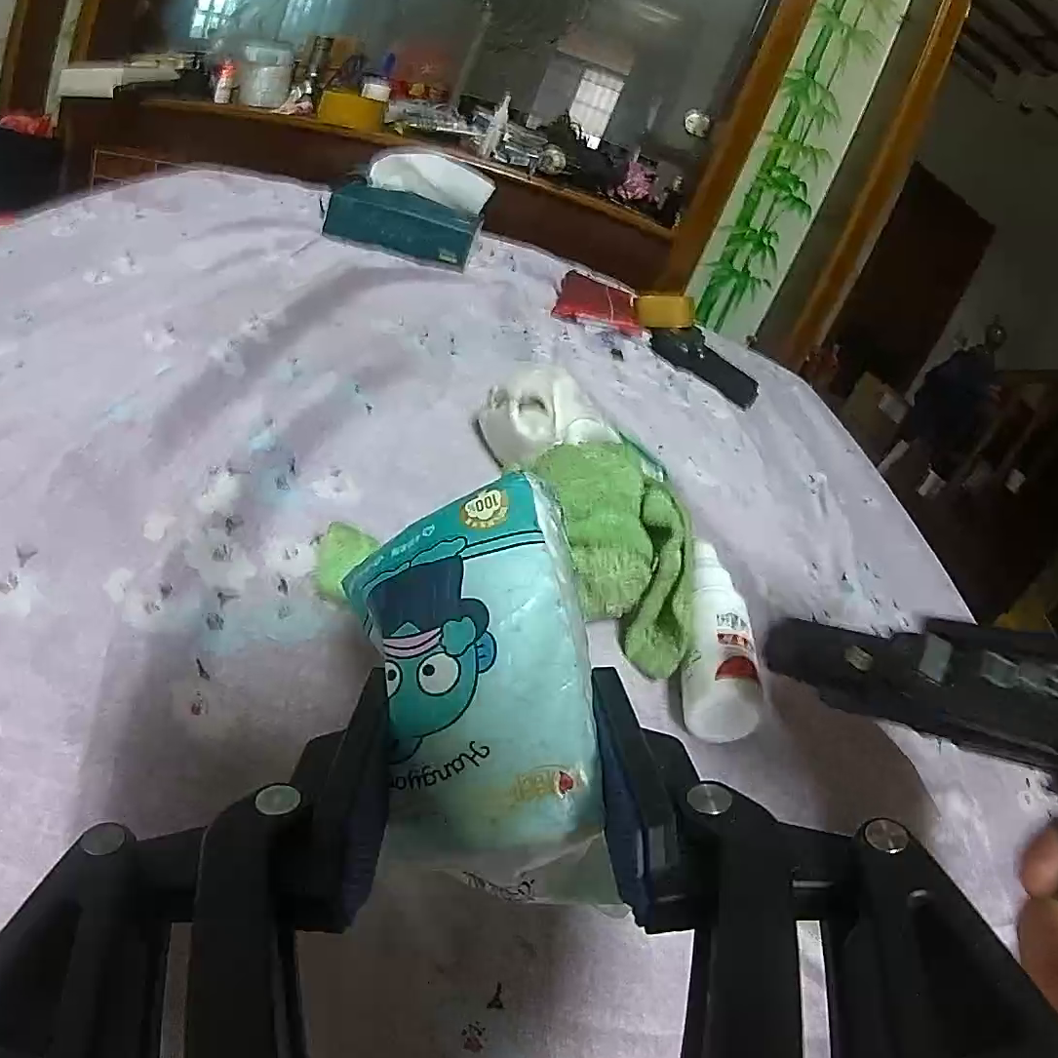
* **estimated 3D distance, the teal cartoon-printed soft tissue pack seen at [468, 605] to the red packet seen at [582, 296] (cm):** 53.2
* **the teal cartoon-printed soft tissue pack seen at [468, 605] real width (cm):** 3.8
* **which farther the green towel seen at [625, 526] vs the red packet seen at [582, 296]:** red packet
